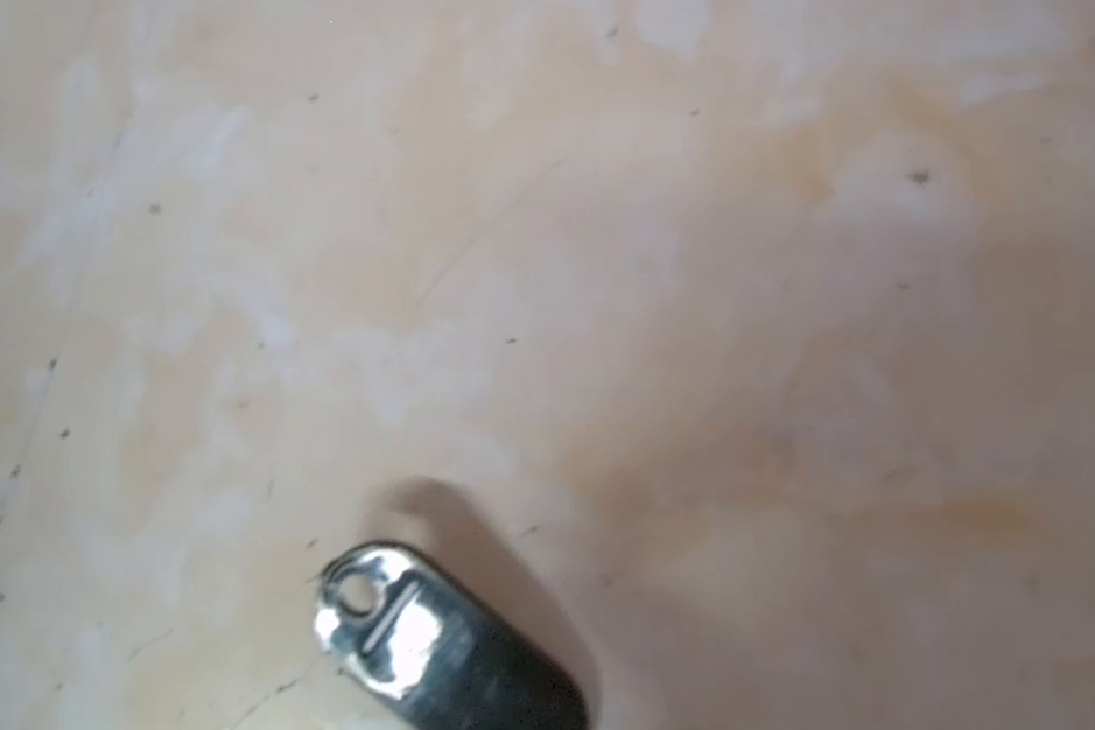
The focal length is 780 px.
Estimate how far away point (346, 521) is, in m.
0.14
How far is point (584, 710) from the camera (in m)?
0.12
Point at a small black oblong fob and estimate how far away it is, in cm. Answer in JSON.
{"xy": [478, 689], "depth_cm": 12.1}
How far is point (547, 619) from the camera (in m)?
0.13
